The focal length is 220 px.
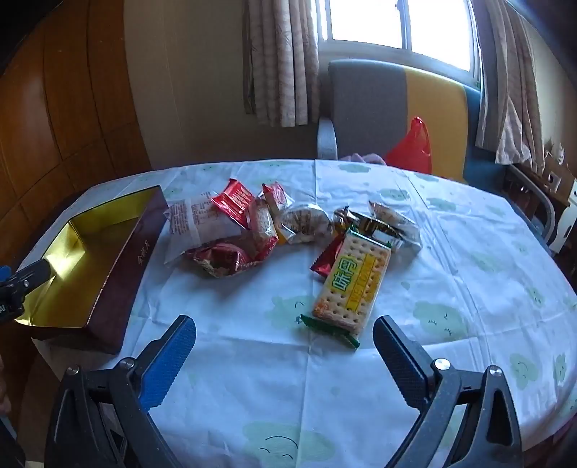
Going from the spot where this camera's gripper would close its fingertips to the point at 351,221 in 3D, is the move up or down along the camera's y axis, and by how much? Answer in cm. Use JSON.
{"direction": "up", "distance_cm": 7.3}

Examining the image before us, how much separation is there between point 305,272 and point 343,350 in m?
0.097

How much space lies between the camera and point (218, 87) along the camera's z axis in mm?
1065

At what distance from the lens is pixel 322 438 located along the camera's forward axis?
116 millimetres

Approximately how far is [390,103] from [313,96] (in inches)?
15.35

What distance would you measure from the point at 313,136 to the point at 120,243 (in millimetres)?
1227

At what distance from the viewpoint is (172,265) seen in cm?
25.5

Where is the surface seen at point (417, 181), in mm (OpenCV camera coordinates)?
(289, -151, 397)

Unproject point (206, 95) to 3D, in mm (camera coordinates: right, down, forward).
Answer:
(-495, -1007, 1111)

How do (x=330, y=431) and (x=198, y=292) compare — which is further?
(x=198, y=292)

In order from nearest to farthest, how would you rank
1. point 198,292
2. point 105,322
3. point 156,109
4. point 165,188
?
1. point 105,322
2. point 198,292
3. point 165,188
4. point 156,109

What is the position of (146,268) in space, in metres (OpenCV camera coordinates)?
(-0.182, 0.023, 0.253)

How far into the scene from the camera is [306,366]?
163mm

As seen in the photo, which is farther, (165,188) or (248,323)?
(165,188)

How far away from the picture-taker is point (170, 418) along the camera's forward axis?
0.409ft

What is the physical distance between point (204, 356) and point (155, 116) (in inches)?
69.77

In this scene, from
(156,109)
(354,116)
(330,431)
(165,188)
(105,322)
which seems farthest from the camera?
(156,109)

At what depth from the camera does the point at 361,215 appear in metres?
0.260

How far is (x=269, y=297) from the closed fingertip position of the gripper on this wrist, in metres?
0.091

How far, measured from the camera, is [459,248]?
25.0cm

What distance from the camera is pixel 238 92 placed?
42.43 inches

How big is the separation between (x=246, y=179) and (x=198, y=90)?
1.225 m

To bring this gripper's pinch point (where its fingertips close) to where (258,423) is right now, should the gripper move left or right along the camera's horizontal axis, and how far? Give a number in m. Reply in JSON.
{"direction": "left", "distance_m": 0.020}

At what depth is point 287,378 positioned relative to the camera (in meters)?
0.155

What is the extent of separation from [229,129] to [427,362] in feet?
4.989

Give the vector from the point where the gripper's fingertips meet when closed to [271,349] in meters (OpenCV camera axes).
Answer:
(-0.012, 0.047, 0.047)

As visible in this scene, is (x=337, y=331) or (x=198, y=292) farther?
(x=198, y=292)
